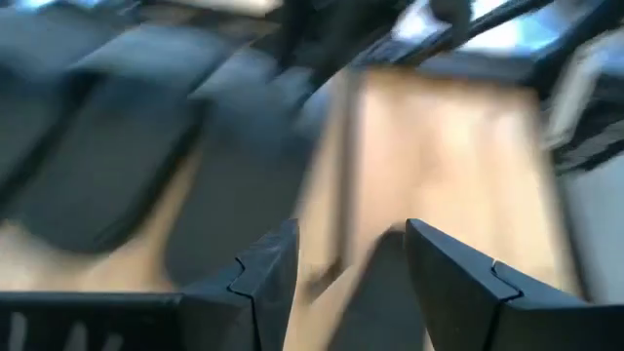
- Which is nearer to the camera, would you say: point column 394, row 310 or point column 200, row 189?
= point column 200, row 189
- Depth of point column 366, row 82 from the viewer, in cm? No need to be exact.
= 51
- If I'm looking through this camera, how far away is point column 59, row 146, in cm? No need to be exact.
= 22
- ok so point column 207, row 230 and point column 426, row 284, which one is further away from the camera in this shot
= point column 207, row 230
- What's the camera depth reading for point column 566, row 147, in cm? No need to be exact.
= 49
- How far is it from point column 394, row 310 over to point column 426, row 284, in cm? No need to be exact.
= 27
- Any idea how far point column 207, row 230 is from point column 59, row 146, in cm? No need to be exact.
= 13
